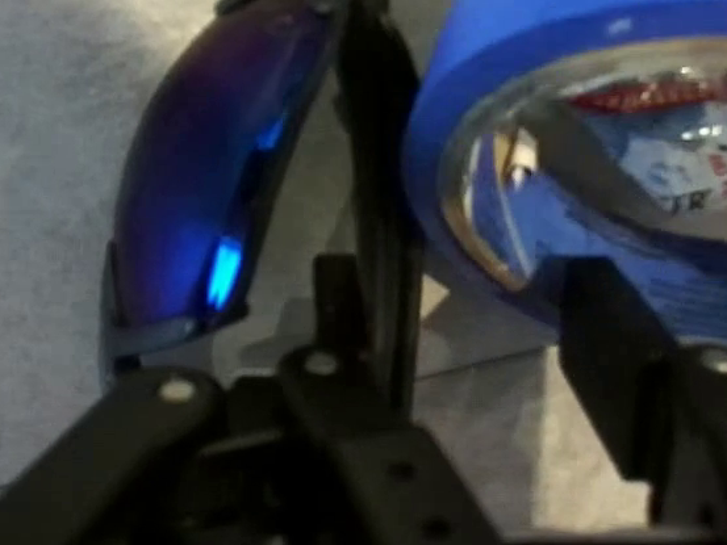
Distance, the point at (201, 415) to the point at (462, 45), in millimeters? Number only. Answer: 57
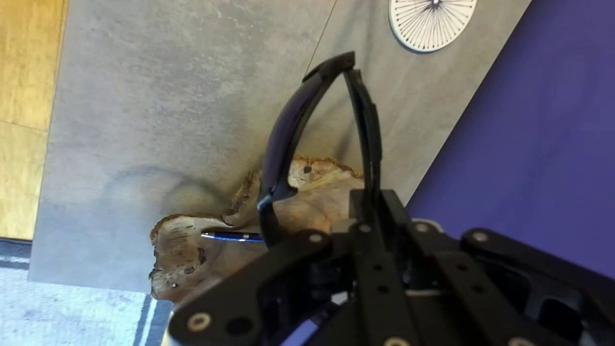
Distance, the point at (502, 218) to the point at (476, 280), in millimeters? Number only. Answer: 344
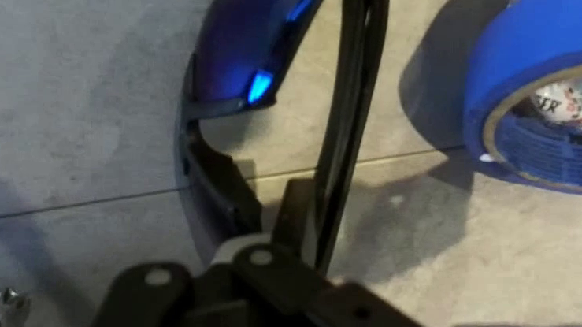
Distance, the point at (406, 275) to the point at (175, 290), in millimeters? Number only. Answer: 145
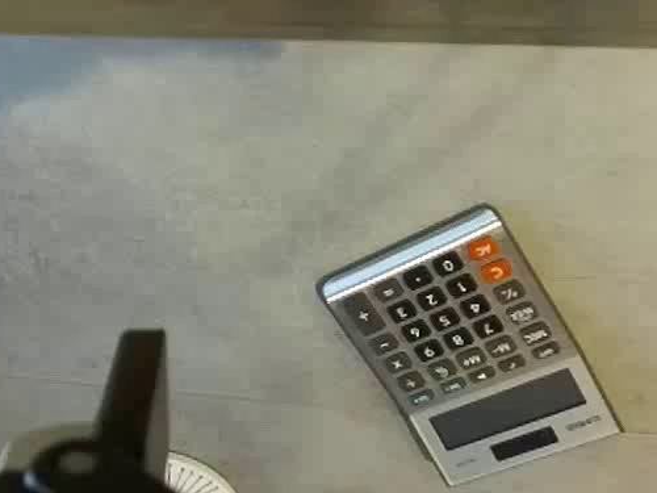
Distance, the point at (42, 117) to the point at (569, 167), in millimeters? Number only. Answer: 259
